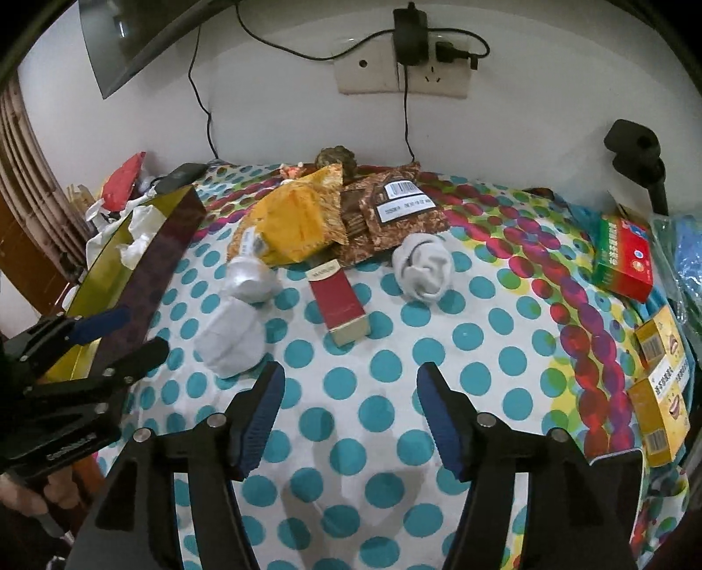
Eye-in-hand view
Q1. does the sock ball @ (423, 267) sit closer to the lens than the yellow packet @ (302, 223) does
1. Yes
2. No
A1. 1

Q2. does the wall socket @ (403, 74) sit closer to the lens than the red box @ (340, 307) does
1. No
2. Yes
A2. 1

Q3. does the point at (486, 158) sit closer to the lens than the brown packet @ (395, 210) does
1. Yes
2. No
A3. 2

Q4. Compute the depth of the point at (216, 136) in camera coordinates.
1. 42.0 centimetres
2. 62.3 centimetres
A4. 1

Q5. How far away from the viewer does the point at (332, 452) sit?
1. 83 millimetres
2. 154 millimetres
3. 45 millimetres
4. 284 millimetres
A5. 2

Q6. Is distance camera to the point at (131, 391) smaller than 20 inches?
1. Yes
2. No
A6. 1

